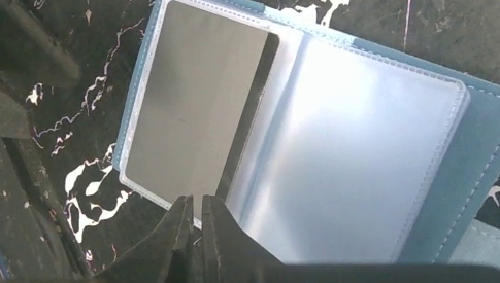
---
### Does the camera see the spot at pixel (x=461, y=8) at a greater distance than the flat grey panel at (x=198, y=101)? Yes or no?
No

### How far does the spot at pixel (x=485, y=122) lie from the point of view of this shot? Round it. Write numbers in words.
Fourteen centimetres

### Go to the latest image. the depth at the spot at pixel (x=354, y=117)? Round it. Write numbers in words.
Fifteen centimetres

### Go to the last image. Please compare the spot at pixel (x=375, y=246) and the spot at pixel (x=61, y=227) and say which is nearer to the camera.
The spot at pixel (x=375, y=246)

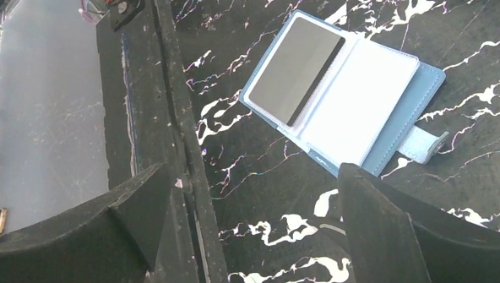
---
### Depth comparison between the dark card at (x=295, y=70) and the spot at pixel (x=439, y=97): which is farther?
The dark card at (x=295, y=70)

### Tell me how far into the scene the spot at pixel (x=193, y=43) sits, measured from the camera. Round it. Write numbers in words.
Forty-three centimetres

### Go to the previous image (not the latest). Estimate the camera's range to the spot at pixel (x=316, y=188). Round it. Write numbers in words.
Seventeen centimetres

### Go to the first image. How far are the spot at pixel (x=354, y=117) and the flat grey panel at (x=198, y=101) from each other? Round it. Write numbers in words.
Seven centimetres

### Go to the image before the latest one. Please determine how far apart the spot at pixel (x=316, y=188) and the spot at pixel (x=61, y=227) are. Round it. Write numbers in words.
Nineteen centimetres

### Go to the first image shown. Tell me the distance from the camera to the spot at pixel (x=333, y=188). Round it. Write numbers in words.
Sixteen centimetres

